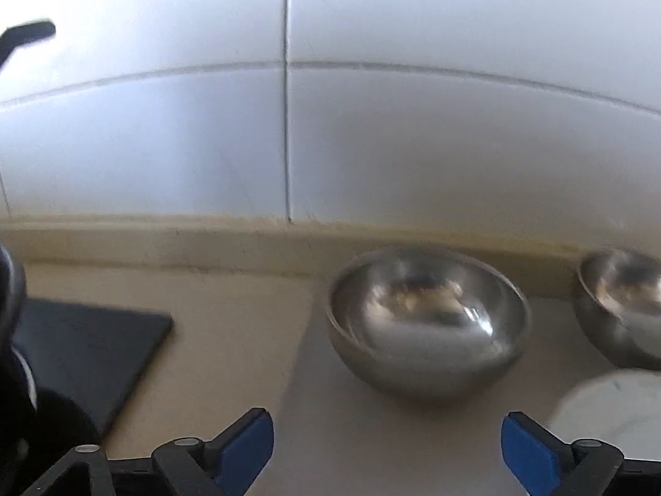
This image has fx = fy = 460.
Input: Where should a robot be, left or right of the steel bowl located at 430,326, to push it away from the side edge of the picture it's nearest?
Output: right
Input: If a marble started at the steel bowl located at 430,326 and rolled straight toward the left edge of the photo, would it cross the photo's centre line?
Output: yes
